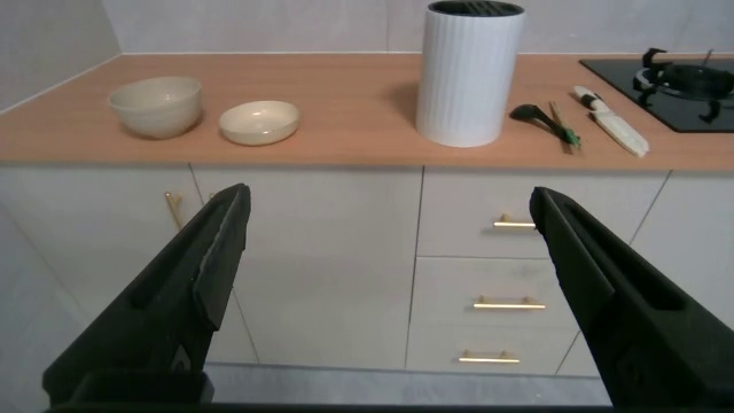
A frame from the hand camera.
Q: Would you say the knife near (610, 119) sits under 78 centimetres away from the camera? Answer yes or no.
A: yes
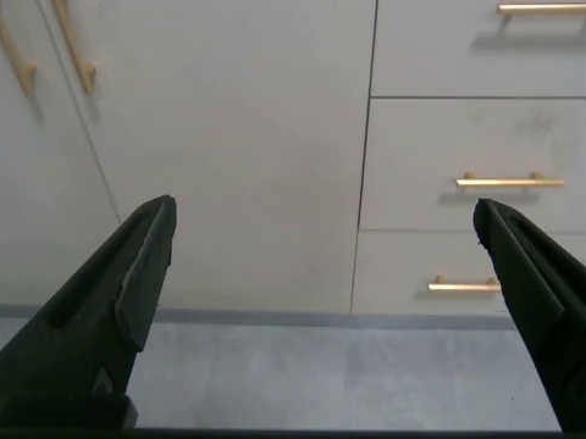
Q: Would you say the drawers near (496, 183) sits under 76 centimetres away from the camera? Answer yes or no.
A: yes
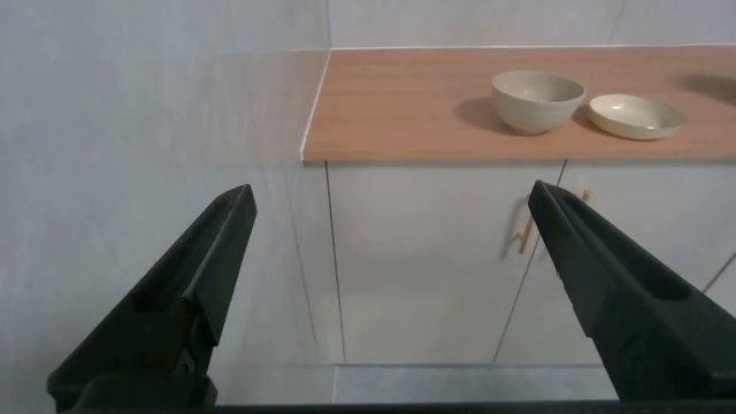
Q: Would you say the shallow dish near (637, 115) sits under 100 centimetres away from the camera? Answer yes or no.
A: yes
